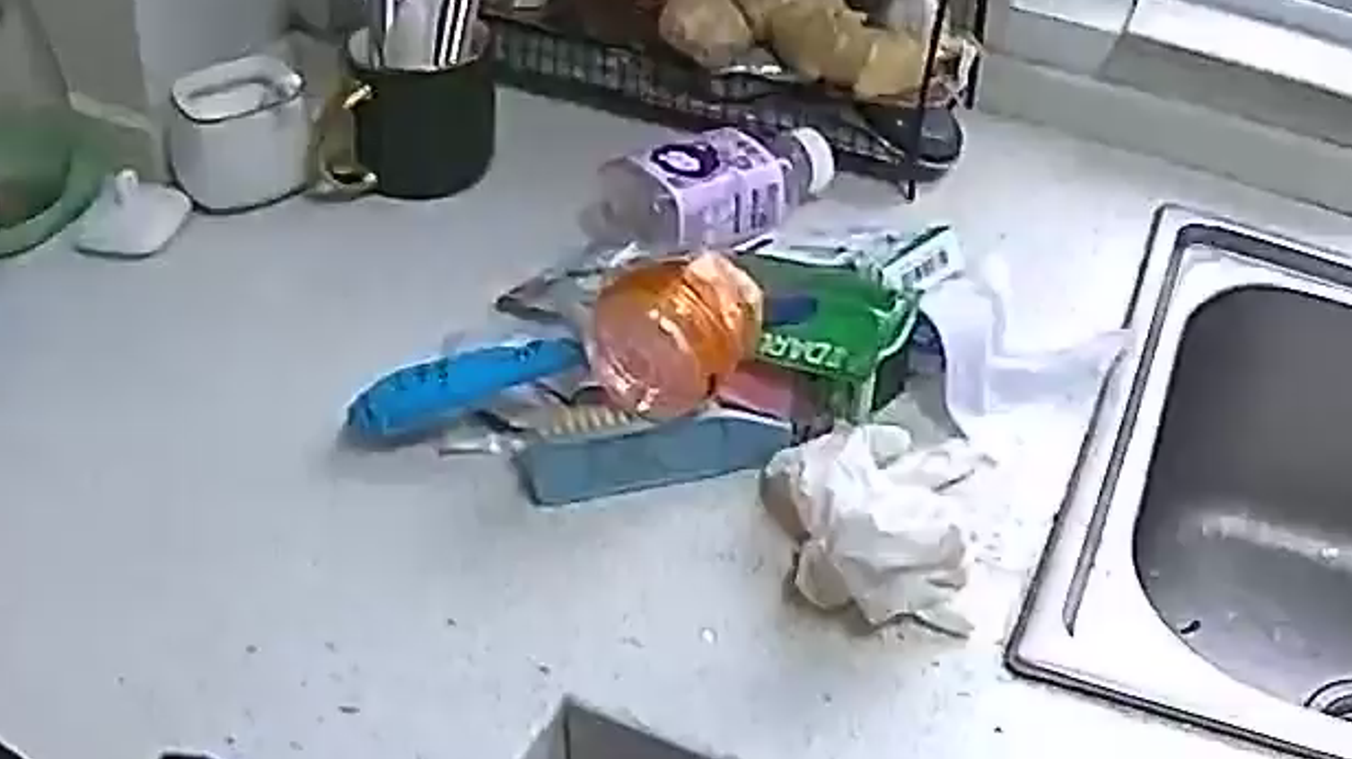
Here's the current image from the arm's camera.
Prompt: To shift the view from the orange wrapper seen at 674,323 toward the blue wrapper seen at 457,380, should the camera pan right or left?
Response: Left.

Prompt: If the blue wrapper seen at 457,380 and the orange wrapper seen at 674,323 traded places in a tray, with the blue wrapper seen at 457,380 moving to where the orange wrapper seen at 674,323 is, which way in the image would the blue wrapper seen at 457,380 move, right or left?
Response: Right.

